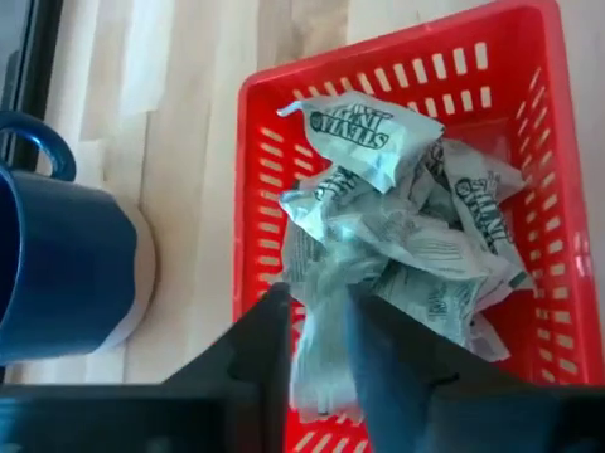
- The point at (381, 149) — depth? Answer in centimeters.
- around 14.3 centimeters
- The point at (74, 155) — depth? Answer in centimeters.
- around 30.6 centimeters
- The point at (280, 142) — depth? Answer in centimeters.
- around 18.4 centimeters
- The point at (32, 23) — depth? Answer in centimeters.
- around 33.6 centimeters
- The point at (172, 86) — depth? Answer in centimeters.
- around 27.0 centimeters
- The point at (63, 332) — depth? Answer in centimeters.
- around 20.1 centimeters
